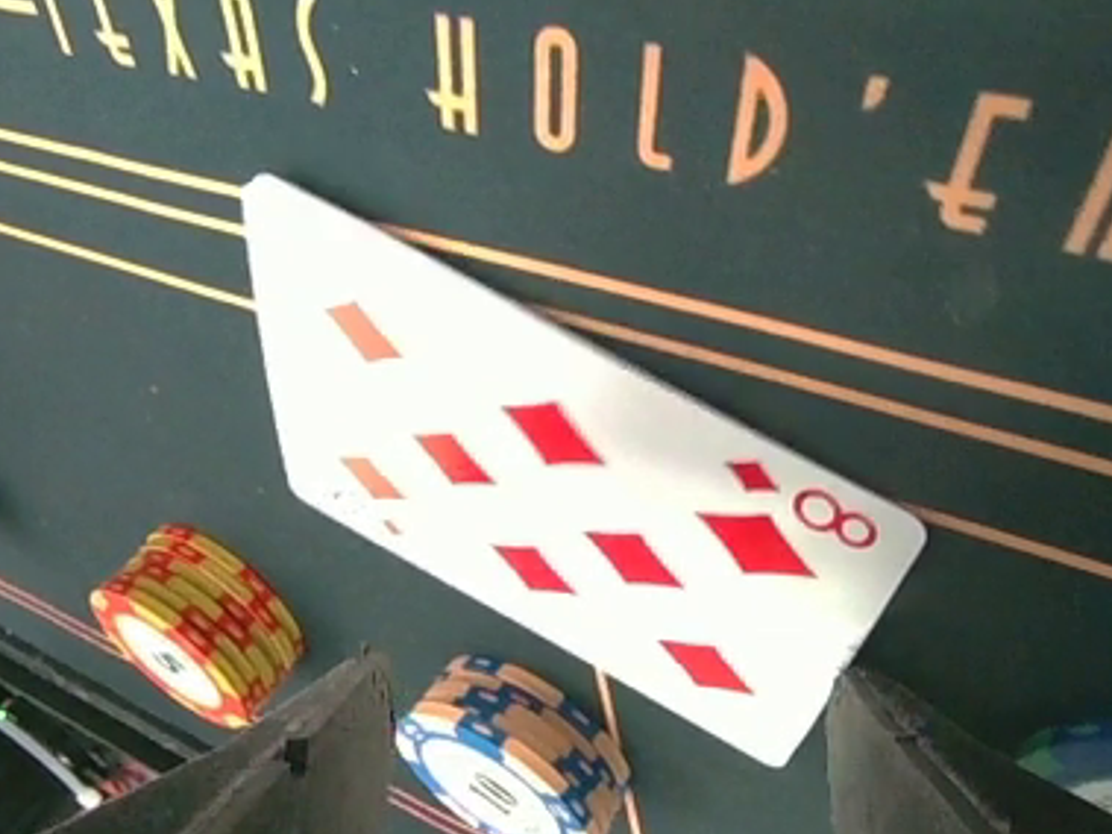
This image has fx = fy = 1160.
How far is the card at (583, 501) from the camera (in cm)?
15.9
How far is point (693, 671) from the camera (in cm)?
16.5
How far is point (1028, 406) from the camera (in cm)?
10.3
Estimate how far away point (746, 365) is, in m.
0.118
